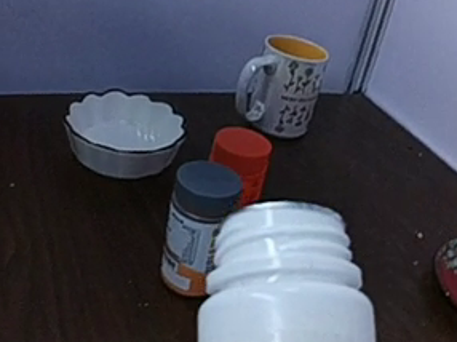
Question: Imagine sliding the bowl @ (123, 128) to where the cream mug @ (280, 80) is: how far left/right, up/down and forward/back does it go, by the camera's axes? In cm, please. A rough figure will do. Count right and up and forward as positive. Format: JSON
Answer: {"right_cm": 19, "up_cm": 6, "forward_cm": 6}

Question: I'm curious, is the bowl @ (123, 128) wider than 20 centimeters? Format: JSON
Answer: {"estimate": false}

